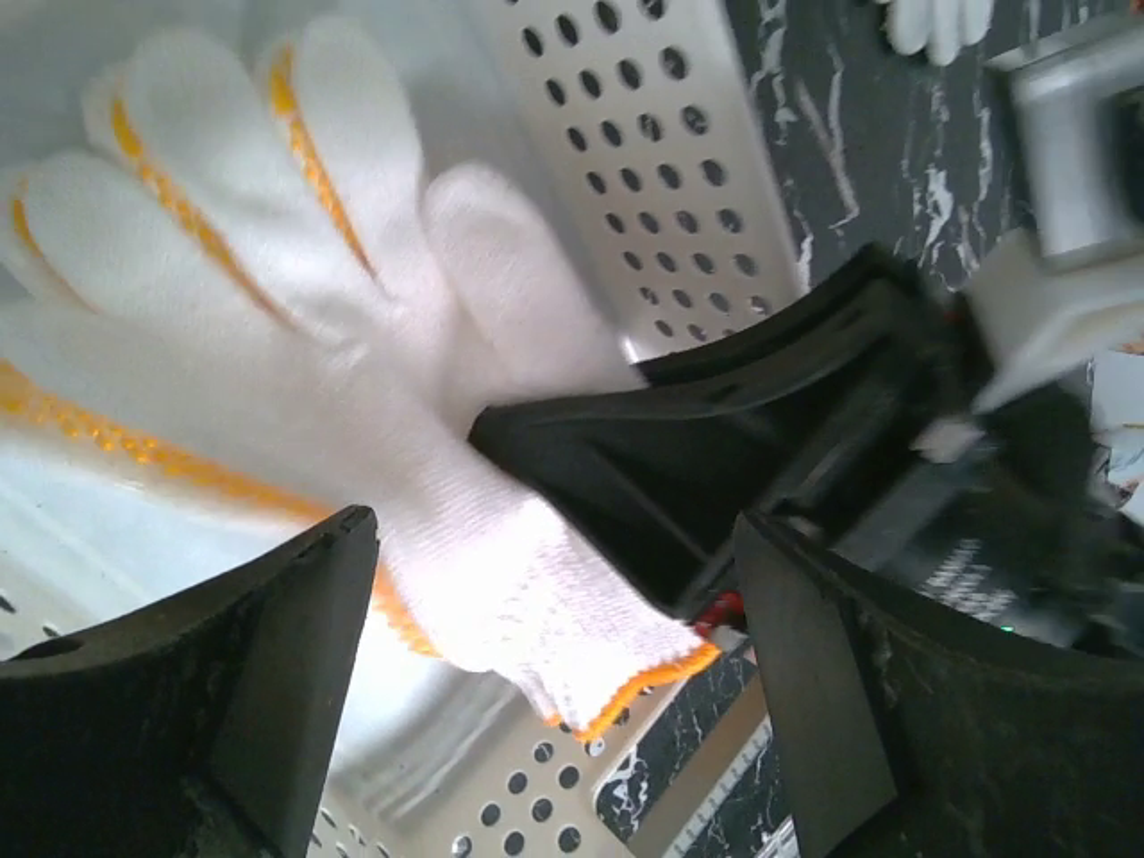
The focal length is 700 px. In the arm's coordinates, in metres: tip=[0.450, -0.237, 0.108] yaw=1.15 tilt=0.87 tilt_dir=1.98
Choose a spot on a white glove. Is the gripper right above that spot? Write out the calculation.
White glove: at (260, 311)
Spot straight below the gripper: (421, 456)
Error right in the picture: about -0.035 m
Error up in the picture: about 0.040 m
Picture right, in the arm's axes = (cos(yaw), sin(yaw)) = (cos(1.15), sin(1.15)) = (0.408, 0.913)
Picture up, in the arm's axes = (-sin(yaw), cos(yaw)) = (-0.913, 0.408)
Move = error right * picture right + error up * picture up = -0.035 * (0.408, 0.913) + 0.040 * (-0.913, 0.408) = (-0.051, -0.016) m
Target = tip + move = (0.450, -0.237) + (-0.051, -0.016) = (0.399, -0.253) m
Distance to move = sqrt((-0.051)^2 + (-0.016)^2) = 0.053 m
Lined up (within 0.02 m)? 0.053 >= 0.02, so no
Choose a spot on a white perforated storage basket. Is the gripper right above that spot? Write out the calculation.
White perforated storage basket: at (610, 106)
Spot straight below the gripper: (421, 456)
Error right in the picture: about 0.059 m
Error up in the picture: about 0.094 m
Picture right, in the arm's axes = (cos(yaw), sin(yaw)) = (cos(1.15), sin(1.15)) = (0.408, 0.913)
Picture up, in the arm's axes = (-sin(yaw), cos(yaw)) = (-0.913, 0.408)
Move = error right * picture right + error up * picture up = 0.059 * (0.408, 0.913) + 0.094 * (-0.913, 0.408) = (-0.062, 0.092) m
Target = tip + move = (0.450, -0.237) + (-0.062, 0.092) = (0.388, -0.145) m
Distance to move = sqrt((-0.062)^2 + 0.092^2) = 0.111 m
Lined up (within 0.02 m)? 0.111 >= 0.02, so no
